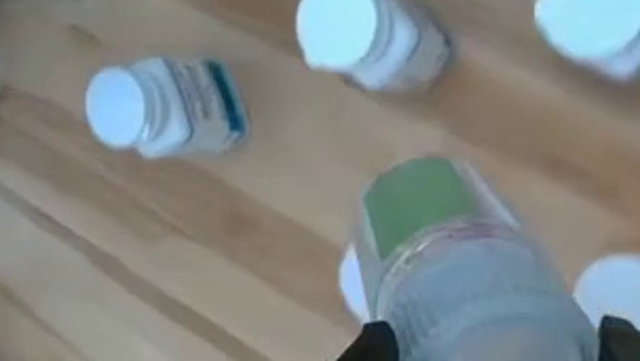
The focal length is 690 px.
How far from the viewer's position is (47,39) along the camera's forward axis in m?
0.499

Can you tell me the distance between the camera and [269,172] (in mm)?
420

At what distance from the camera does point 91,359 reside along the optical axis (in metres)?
0.512

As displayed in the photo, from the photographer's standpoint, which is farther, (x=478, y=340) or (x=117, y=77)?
(x=117, y=77)

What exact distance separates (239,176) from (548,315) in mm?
346

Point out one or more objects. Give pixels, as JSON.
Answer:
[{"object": "clear bottle", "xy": [463, 311]}]

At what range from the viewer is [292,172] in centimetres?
41.2

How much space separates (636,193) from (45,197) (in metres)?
0.401

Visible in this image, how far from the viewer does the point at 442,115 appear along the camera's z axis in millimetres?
363

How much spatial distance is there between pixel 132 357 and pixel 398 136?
25.7 cm

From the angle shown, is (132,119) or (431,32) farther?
(132,119)

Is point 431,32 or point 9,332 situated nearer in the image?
point 431,32

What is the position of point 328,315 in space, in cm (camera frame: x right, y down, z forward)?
(0.6, 8.1, 40.9)

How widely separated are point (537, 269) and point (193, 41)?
1.193ft

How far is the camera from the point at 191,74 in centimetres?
38.8

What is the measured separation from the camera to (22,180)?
52.7cm

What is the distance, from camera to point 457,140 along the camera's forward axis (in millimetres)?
360

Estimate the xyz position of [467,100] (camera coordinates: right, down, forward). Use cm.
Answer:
(7.7, -4.1, 35.5)
